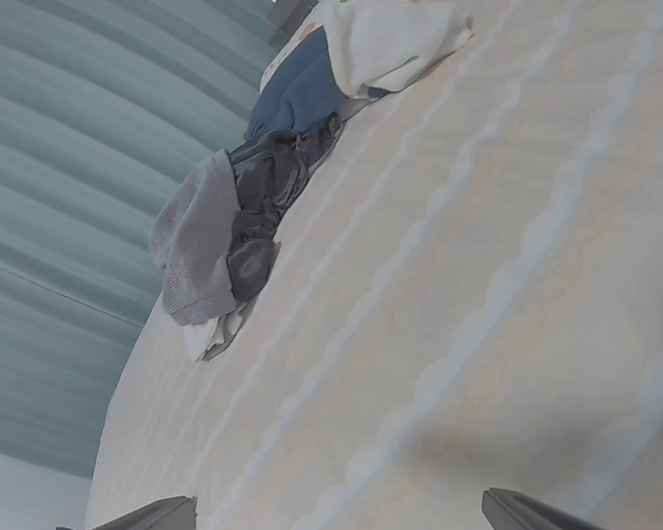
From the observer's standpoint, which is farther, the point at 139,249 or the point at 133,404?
the point at 139,249

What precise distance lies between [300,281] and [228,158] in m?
0.204

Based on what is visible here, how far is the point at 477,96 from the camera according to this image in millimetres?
224

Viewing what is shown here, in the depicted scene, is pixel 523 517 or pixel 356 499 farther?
pixel 356 499

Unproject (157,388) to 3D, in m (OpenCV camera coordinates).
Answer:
(-0.342, 0.226, 0.539)

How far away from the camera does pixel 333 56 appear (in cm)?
31.6

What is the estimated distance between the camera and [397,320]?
0.173 m

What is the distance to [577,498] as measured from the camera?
67 millimetres

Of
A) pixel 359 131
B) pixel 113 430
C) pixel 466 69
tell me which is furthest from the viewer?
pixel 113 430

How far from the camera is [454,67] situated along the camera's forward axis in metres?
0.274

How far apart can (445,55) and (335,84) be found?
0.122m

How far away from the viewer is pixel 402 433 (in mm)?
131

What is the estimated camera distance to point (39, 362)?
1374mm

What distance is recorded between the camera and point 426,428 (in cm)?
12.4

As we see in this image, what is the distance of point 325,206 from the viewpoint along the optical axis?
1.059ft

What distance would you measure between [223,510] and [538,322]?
261mm

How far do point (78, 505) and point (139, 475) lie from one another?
7.753 ft

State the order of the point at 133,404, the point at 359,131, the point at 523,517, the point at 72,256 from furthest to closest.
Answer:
1. the point at 72,256
2. the point at 133,404
3. the point at 359,131
4. the point at 523,517

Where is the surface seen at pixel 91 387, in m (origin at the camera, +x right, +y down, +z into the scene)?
(-1.476, 0.666, 1.551)

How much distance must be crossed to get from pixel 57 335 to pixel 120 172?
957 mm

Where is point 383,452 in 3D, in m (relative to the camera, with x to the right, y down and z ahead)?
(0.025, 0.088, 0.133)

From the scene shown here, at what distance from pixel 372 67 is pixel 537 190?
0.248m

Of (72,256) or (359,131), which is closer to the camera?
(359,131)
